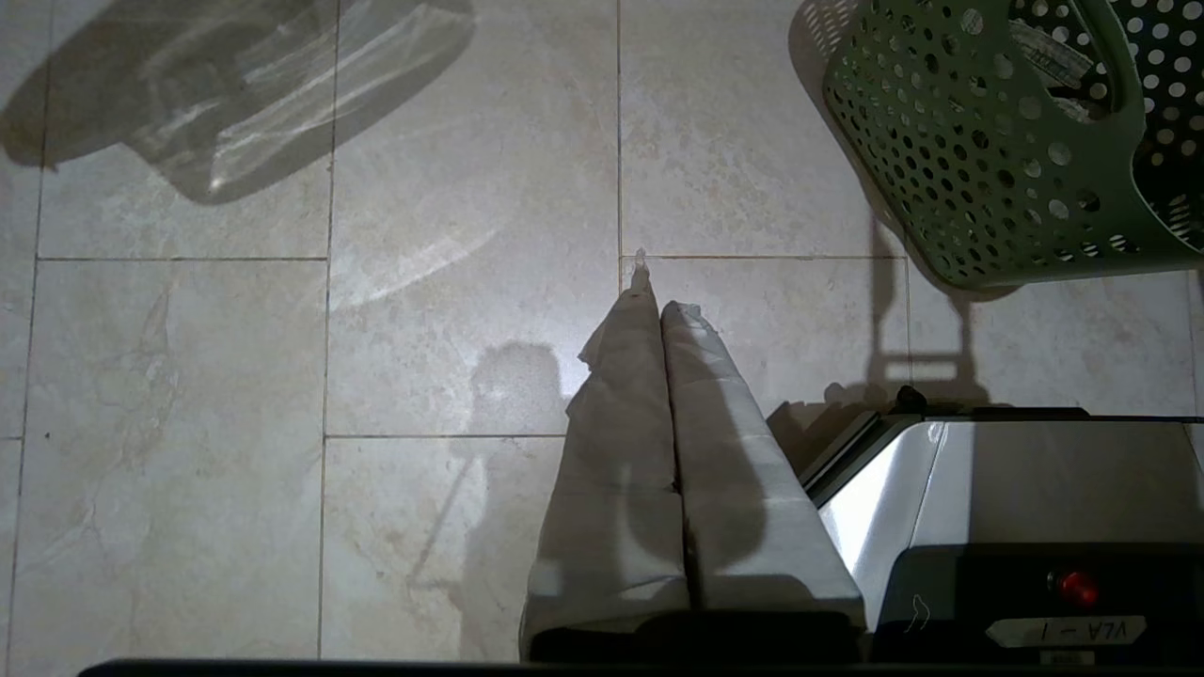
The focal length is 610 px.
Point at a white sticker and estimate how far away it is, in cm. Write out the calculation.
Pixel: (1085, 631)
Edge pixels: (988, 633), (1143, 630)
Span in the image = √((1143 - 988)² + (633 - 630)²) = 155 px
Physical span ≈ 11.4 cm
Distance from the camera = focal length × physical span / span in the image = 610 × 11.4 / 155 = 44.9 cm
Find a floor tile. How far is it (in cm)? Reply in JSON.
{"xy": [169, 553], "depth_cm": 66.5}
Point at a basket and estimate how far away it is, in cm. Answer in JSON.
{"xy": [1018, 106], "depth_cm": 43.8}
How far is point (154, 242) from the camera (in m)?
0.693
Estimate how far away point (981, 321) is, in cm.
69.1
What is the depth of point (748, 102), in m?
0.710
